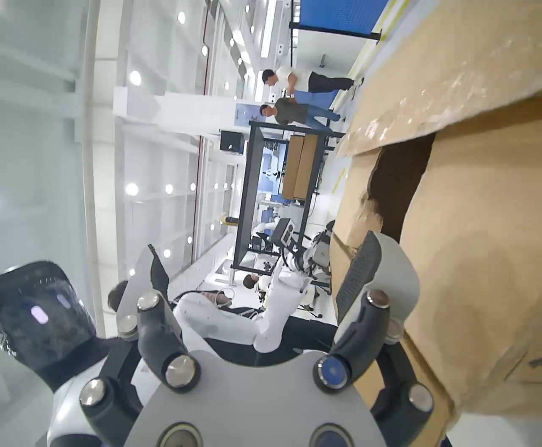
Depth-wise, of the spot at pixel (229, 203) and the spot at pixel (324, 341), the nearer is the spot at pixel (324, 341).
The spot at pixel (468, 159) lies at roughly eleven centimetres from the camera.
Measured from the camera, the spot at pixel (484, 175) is ten centimetres away.
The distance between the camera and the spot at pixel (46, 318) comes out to thirty-six centimetres.
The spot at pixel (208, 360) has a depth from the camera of six centimetres.
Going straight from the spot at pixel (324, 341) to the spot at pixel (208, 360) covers one hundred fifteen centimetres.
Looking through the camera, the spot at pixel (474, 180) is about ten centimetres away.
